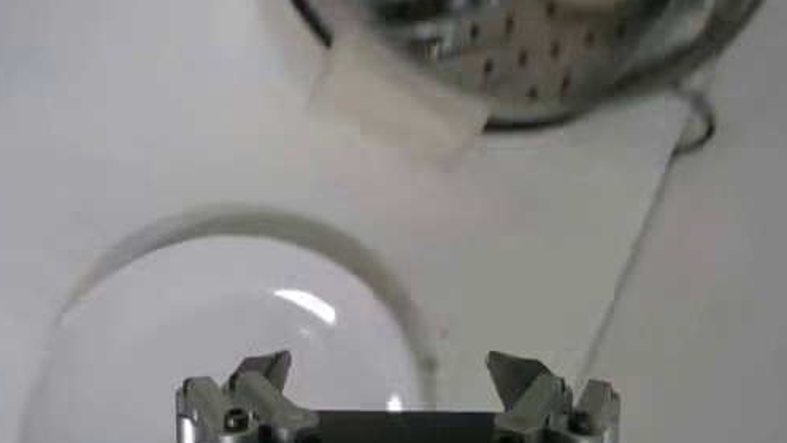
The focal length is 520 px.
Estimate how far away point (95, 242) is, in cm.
41.0
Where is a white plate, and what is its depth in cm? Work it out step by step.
Position in the image: (221, 297)
Endpoints: (22, 436), (374, 294)
Size in pixels = √((374 - 22)² + (436 - 294)²) = 380 px
Real size ≈ 28.9 cm
Distance = focal length × real size / size in pixels = 520 × 28.9 / 380 = 39.5 cm
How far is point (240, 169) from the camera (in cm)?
43.1
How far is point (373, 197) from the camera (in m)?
0.46
